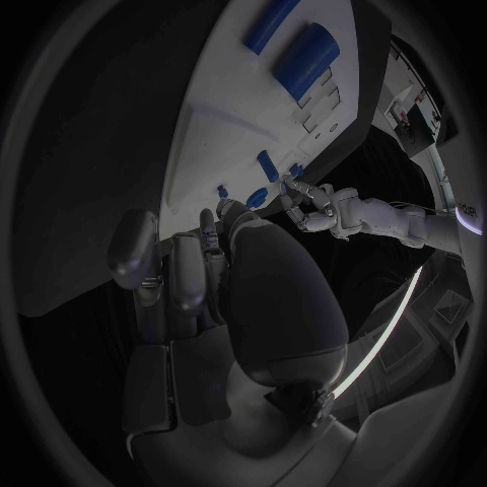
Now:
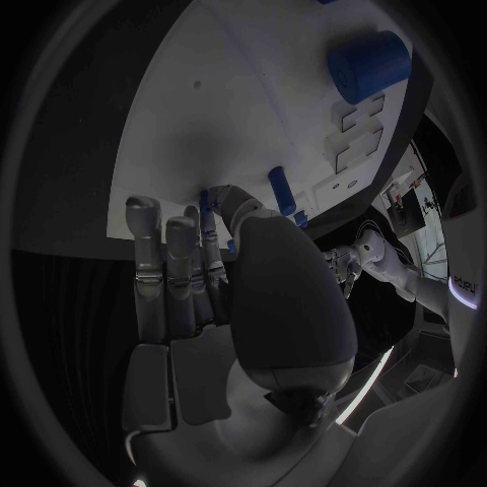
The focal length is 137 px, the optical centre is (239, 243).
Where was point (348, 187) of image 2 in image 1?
[330, 131]
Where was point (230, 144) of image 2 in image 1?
[229, 156]
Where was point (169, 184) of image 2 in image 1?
[199, 191]
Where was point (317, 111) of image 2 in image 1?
[278, 105]
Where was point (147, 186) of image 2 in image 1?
[187, 198]
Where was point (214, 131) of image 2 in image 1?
[218, 156]
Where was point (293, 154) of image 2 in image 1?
[270, 139]
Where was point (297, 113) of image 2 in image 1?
[264, 114]
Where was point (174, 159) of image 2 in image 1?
[200, 179]
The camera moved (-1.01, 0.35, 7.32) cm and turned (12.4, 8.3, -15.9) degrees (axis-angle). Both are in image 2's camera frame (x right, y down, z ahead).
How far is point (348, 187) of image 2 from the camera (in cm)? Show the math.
Same point in image 1: (330, 131)
Lens distortion: too large to triangulate
Estimated depth ≈ 20.9 cm
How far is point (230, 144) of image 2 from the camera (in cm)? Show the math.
Same point in image 1: (229, 156)
Lens distortion: too large to triangulate
Estimated depth ≈ 8.3 cm
